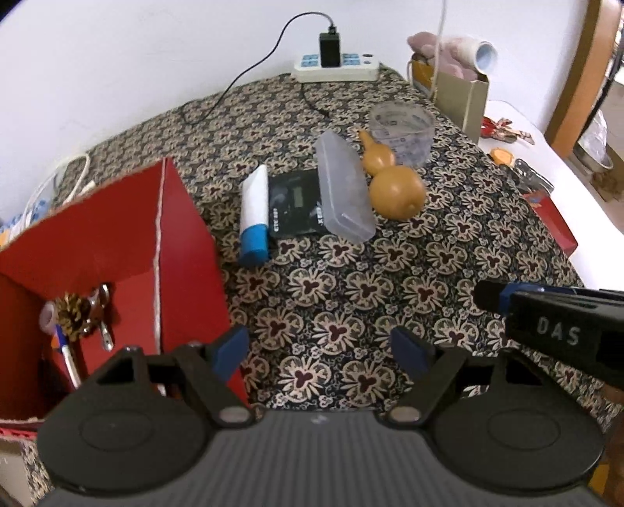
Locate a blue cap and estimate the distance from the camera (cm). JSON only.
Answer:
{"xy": [254, 245], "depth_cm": 26.4}

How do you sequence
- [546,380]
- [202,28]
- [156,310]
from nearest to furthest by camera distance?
[546,380] → [156,310] → [202,28]

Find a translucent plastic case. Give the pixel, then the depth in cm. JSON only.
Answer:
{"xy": [343, 187], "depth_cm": 28.2}

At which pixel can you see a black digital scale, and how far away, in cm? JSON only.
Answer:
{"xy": [296, 203], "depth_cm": 29.5}

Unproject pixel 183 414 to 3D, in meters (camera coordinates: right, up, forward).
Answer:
(-0.032, -0.036, 0.054)

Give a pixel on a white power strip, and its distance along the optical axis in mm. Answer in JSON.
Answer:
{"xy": [356, 73], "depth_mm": 468}

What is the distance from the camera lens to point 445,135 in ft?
1.26

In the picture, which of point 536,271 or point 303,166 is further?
point 303,166

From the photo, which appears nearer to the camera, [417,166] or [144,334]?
[144,334]

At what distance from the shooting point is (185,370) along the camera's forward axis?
77mm

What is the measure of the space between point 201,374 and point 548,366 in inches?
11.36

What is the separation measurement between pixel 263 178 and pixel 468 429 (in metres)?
0.31

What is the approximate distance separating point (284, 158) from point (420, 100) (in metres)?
0.28

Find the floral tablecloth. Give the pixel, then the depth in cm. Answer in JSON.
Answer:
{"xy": [351, 281], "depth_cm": 26.8}

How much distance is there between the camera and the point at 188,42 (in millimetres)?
401

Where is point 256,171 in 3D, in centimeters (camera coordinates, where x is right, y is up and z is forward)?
(-7.7, 10.2, 32.2)

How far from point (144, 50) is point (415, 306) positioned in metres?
0.63

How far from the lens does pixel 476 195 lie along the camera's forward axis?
317 millimetres

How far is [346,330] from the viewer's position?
24.5 centimetres

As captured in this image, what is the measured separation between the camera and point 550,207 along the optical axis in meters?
0.39

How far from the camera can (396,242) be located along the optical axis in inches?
11.38

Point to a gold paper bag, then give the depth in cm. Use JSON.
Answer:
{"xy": [460, 93], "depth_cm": 40.2}

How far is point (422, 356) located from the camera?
102 mm
